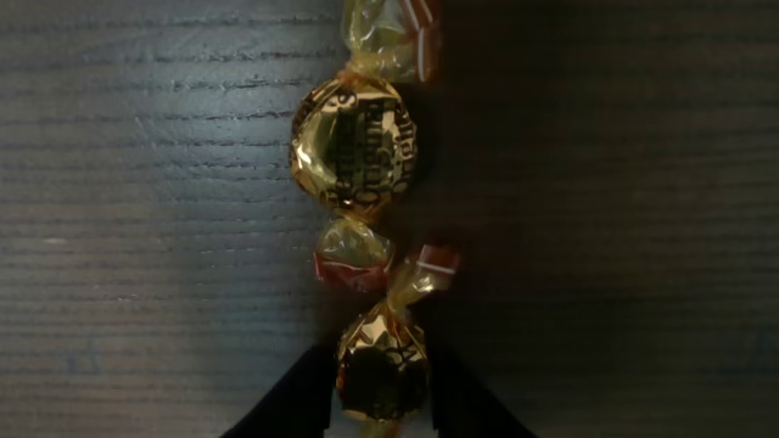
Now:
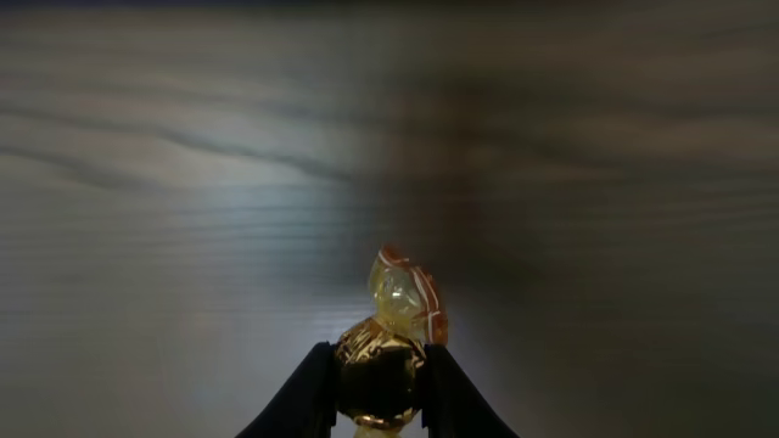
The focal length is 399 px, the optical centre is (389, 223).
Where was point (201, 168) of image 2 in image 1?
out of view
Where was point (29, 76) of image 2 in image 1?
out of view
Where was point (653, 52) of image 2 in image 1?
out of view
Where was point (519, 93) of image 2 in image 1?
out of view
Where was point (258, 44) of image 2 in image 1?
out of view
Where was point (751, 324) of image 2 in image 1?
out of view
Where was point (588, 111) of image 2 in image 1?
out of view
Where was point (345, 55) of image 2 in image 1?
out of view
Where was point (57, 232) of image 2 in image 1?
out of view
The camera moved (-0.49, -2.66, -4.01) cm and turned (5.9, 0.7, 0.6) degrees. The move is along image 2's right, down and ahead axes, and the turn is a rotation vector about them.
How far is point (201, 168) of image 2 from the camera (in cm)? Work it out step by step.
Same point in image 1: out of view, so can't triangulate
Estimated depth ≈ 11.8 cm
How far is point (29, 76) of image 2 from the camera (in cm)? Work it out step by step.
Same point in image 1: out of view, so can't triangulate
Estimated depth ≈ 11.1 cm
